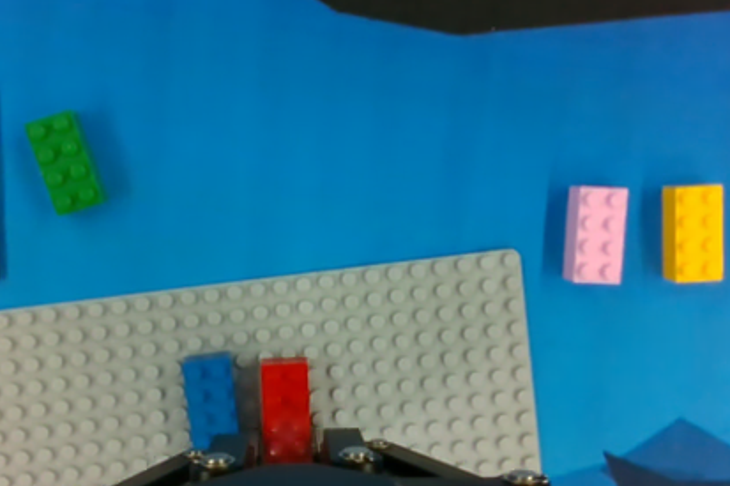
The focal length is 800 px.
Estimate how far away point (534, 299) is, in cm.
28.1
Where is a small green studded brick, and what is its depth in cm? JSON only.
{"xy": [66, 163], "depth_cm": 26.5}
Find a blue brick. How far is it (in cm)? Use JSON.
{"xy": [207, 370], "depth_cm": 26.7}
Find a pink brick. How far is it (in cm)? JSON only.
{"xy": [596, 204], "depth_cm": 26.8}
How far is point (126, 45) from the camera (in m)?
0.270
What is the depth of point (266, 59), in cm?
27.1
